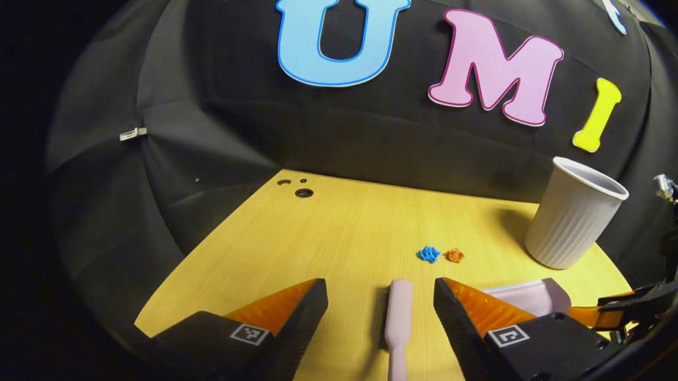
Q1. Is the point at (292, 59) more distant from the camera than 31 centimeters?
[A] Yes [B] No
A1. A

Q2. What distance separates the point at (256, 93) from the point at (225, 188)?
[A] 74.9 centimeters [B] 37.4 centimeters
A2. B

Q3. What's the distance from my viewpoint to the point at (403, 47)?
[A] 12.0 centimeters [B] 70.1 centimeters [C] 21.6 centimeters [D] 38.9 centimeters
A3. D

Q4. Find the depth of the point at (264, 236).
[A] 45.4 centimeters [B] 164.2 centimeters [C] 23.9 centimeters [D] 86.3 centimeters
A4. A

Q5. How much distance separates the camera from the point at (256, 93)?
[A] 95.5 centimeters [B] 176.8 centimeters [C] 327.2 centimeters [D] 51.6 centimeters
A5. D

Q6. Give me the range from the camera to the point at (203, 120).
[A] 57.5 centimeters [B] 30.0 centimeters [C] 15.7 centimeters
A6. A

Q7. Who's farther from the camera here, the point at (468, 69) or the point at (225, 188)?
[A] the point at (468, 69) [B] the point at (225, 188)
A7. B

